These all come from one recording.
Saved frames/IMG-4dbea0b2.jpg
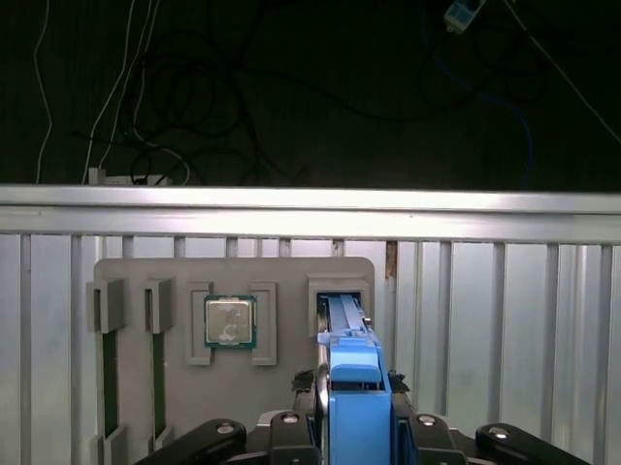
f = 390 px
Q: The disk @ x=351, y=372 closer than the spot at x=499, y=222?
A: yes
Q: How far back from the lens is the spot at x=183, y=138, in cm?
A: about 112.2 cm
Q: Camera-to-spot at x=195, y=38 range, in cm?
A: about 110.9 cm
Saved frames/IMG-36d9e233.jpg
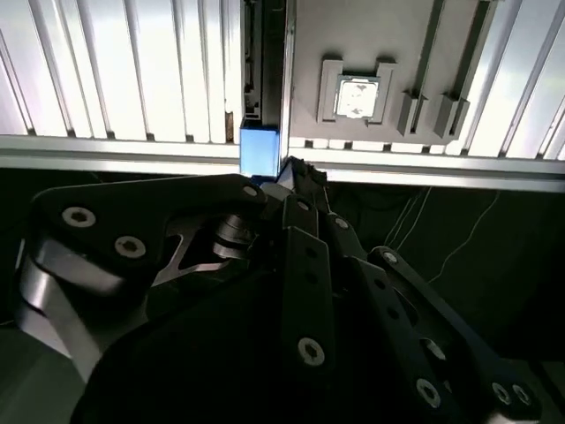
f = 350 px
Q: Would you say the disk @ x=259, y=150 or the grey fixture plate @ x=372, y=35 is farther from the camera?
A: the grey fixture plate
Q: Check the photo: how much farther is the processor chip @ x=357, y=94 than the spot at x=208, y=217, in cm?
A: about 20.4 cm
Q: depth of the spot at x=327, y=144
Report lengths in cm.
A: about 35.2 cm
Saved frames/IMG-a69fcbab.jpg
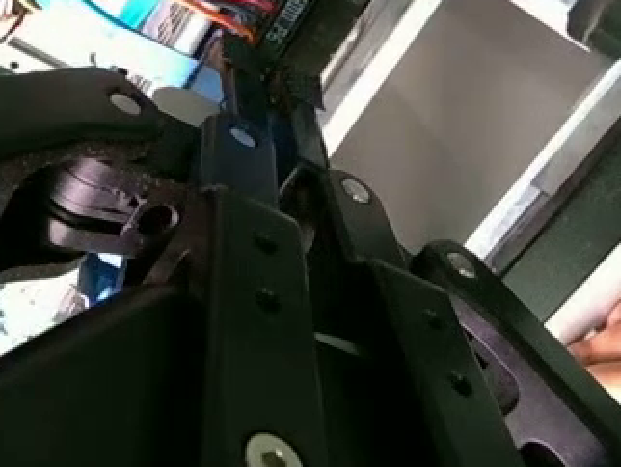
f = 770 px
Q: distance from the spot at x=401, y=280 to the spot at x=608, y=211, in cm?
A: about 9.0 cm
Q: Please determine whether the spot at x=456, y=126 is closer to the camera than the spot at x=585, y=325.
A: yes
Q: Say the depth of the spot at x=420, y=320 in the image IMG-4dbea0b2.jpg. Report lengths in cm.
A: about 28.6 cm
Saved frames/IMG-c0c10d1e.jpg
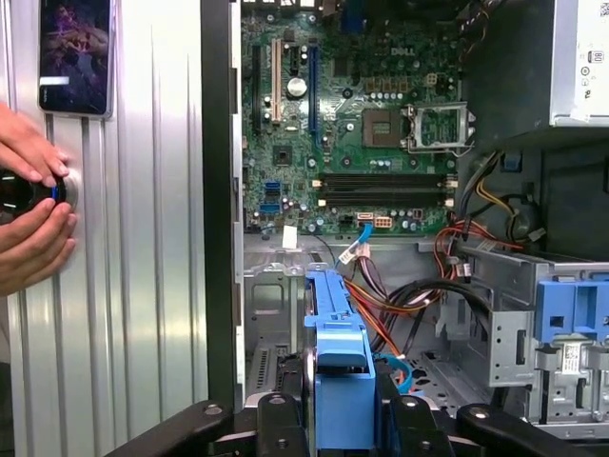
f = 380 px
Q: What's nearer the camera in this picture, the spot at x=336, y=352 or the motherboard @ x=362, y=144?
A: the spot at x=336, y=352
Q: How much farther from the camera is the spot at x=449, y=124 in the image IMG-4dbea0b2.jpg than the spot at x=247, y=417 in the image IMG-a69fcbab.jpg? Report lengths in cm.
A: 102.2 cm
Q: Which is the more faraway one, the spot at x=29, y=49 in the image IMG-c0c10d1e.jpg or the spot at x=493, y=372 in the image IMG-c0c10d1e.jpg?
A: the spot at x=29, y=49 in the image IMG-c0c10d1e.jpg
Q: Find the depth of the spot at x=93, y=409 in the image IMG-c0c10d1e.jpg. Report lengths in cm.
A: about 44.6 cm
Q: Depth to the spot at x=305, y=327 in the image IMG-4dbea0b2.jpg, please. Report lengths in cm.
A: about 27.8 cm
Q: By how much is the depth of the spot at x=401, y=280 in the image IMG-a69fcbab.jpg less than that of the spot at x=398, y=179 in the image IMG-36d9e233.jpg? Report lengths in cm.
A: 26.8 cm
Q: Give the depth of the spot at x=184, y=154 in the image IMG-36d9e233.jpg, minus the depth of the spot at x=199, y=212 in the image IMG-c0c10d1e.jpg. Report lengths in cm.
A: -7.6 cm
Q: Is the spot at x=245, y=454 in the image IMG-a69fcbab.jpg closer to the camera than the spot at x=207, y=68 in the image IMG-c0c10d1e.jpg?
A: yes
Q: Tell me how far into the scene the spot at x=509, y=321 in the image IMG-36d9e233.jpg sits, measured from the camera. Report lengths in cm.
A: about 176.7 cm
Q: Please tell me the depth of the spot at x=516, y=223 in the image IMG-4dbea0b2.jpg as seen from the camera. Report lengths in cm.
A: about 28.2 cm
